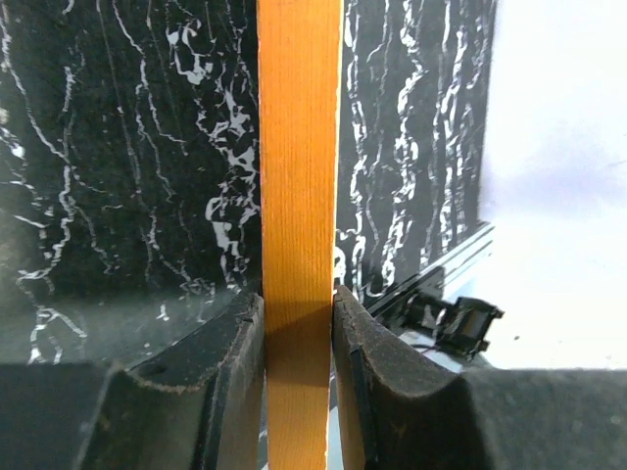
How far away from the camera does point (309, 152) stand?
0.112 metres

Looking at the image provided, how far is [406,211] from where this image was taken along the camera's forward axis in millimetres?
594

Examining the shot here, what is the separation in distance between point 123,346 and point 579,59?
71.2 centimetres

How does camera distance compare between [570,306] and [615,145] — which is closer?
[615,145]

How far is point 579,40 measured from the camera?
2.040ft

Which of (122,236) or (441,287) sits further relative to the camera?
(441,287)

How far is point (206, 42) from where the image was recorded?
1.059ft

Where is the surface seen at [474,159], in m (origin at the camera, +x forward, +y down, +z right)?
(0.711, -0.127, 0.269)

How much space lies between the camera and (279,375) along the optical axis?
0.443ft

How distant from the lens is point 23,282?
10.68 inches

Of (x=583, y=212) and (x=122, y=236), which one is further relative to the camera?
(x=583, y=212)

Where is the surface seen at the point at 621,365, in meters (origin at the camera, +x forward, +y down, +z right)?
(0.738, 0.229, 0.538)

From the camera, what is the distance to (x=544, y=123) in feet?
2.272

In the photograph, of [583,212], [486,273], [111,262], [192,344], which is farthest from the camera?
[486,273]

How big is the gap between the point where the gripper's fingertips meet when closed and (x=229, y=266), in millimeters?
255

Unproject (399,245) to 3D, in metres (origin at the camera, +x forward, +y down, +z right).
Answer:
(0.602, 0.015, 0.121)

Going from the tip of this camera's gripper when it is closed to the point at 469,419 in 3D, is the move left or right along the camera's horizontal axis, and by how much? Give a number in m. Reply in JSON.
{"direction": "right", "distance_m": 0.019}

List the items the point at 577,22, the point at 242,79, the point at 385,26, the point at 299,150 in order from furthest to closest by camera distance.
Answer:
the point at 577,22 > the point at 385,26 > the point at 242,79 > the point at 299,150

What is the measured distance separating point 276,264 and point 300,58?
0.184 feet

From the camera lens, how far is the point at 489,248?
84.7 cm

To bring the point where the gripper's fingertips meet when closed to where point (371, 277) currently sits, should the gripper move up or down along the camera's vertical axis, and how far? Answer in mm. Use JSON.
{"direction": "down", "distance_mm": 38}

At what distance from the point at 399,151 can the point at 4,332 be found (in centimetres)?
45.1

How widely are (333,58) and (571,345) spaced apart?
0.876m

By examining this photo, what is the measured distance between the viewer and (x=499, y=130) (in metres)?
0.749

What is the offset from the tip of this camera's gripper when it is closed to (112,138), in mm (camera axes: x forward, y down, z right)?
(141, -86, -134)

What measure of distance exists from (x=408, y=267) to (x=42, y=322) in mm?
482

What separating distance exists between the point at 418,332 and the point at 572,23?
0.506m
